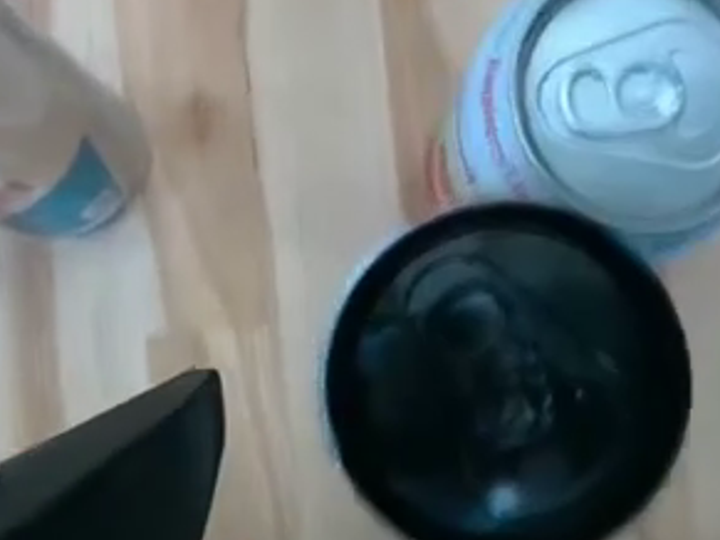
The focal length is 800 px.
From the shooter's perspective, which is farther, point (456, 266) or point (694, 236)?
point (694, 236)

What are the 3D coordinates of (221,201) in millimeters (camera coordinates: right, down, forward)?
(-45, -22, 270)

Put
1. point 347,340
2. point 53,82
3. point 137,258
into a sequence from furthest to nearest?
point 137,258
point 53,82
point 347,340

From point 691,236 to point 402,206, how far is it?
12.7 centimetres

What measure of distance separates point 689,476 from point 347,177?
0.517ft

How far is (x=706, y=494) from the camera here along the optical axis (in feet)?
0.887

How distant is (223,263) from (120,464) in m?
0.190

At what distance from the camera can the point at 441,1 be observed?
0.273 meters

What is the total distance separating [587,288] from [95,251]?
0.194 meters

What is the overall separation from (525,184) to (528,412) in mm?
58

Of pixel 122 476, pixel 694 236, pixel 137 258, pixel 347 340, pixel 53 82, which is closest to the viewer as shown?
pixel 122 476

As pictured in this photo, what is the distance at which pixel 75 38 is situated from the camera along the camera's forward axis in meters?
0.269

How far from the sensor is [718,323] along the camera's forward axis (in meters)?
0.272

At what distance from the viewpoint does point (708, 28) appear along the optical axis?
0.502ft

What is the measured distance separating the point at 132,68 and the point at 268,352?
103 millimetres

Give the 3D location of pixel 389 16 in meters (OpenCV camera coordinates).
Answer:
(0.011, -0.086, 0.272)

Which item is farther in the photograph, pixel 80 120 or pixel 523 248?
pixel 80 120

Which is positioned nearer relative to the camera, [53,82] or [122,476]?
[122,476]

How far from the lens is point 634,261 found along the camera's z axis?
0.379 feet

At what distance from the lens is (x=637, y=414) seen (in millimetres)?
114

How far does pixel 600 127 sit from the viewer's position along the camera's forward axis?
0.151 metres

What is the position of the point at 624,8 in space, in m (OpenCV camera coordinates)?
(0.053, -0.052, 0.155)

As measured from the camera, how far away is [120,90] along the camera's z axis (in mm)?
269
